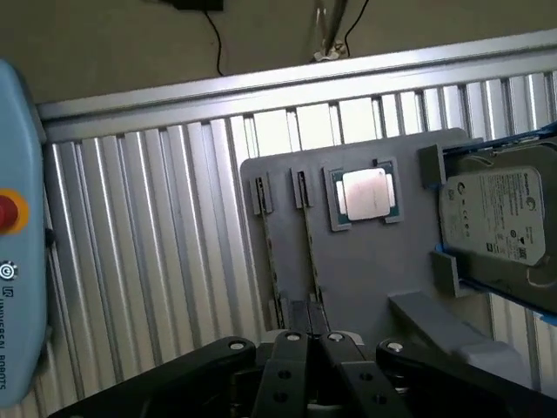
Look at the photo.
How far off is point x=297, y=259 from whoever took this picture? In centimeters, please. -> Approximately 31 cm.
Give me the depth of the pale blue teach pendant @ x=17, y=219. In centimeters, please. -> 28 cm, roughly.
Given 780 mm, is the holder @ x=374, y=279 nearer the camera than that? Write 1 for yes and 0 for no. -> 1
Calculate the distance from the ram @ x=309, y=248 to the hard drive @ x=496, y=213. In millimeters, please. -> My estimate is 149 mm.
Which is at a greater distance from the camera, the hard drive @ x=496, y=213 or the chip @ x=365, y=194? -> The more distant is the chip.
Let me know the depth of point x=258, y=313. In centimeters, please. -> The camera is 33 cm from point x=258, y=313.
